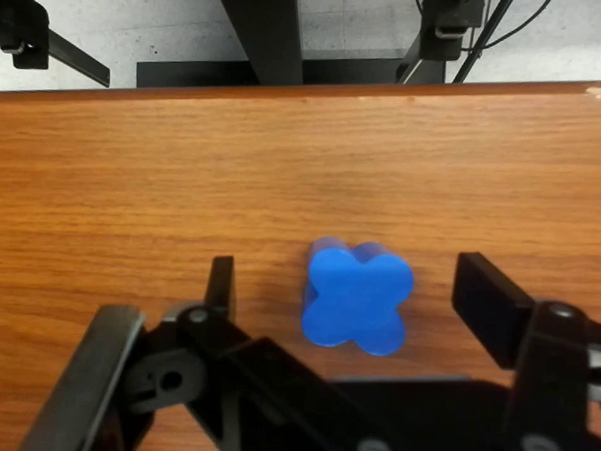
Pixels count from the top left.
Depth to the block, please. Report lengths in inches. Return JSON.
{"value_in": 6.7}

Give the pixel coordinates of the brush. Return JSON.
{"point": null}

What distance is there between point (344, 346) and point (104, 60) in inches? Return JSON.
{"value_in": 36.8}

